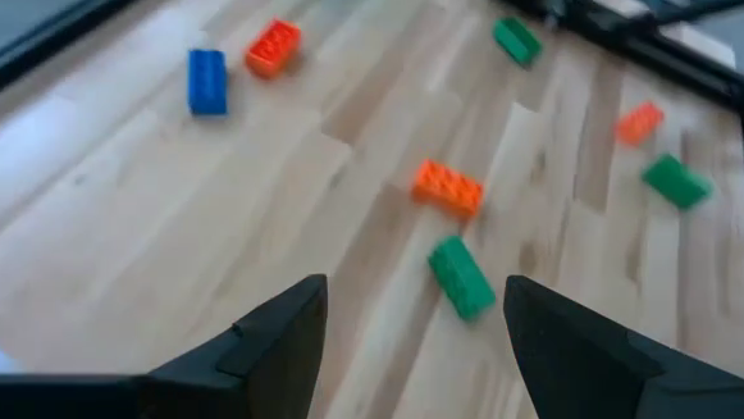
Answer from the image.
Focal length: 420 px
fingertip-to-red-orange block seen at (443, 187) distance - 27.5 cm
the blue block seen at (208, 67) vertical offset from gripper line, gripper frame - up 6.1 cm
the green block seen at (464, 283) left or right of hand - right
axial distance tip to the green block seen at (464, 283) - 19.4 cm
